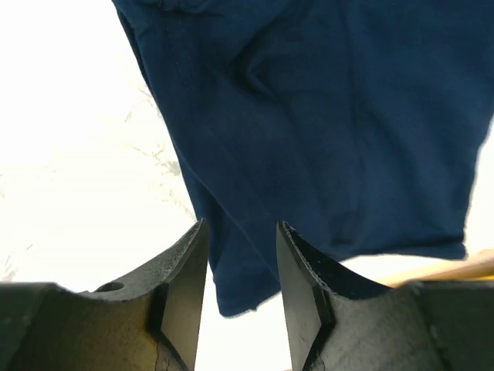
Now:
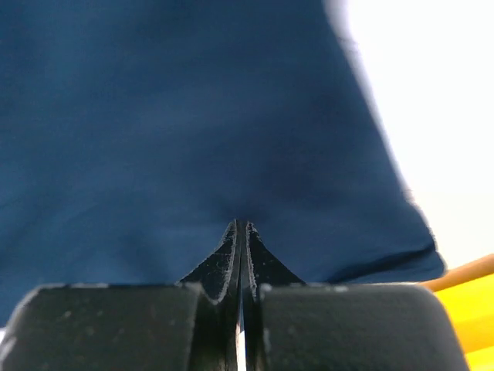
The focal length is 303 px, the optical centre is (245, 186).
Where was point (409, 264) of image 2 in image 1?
[450, 248]
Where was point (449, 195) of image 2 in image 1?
[472, 210]
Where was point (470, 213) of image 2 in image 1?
[473, 230]
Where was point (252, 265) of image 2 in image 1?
on the gripper
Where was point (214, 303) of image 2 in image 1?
on the gripper
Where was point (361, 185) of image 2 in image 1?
[454, 174]
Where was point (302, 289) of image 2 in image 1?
on the gripper
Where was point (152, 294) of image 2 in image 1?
on the gripper
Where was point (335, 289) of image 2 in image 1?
on the gripper
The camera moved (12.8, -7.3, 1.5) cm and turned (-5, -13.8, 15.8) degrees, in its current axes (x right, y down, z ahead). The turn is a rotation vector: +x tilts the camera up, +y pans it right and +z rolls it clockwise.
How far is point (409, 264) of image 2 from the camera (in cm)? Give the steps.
Match in image 1: (450, 248)
Lens distortion: small
With the camera's turn undone = (450, 248) rotated by (5, 13.8, -15.8) degrees = (586, 150)
Shift in x = 586 - 409 = 177 px
Pixels from centre = 586 - 245 = 341 px
Depth = (focal length · move right - pixels from centre · move ahead) / shift = (303 · 12.8 - 341 · 1.5) / 177 = (3878.4 - 511.5) / 177 = 3366.9 / 177 = 19.0 cm
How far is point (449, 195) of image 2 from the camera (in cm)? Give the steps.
Match in image 1: (472, 210)
Lens distortion: small
With the camera's turn undone = (472, 210) rotated by (5, 13.8, -15.8) degrees = (609, 95)
Shift in x = 609 - 449 = 160 px
Pixels from centre = 609 - 245 = 364 px
Depth = (focal length · move right - pixels from centre · move ahead) / shift = (303 · 12.8 - 364 · 1.5) / 160 = (3878.4 - 546) / 160 = 3332.4 / 160 = 20.8 cm
